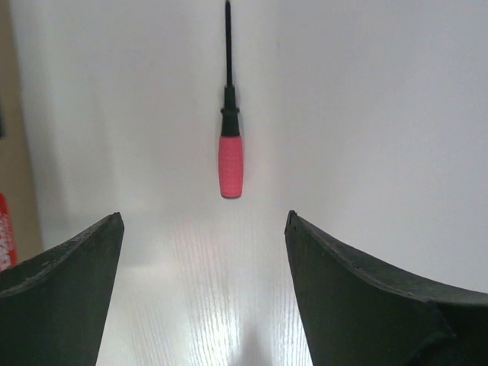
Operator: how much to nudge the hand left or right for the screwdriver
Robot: 0.021 m to the right
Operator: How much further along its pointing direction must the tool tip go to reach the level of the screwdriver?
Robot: Approximately 0.117 m
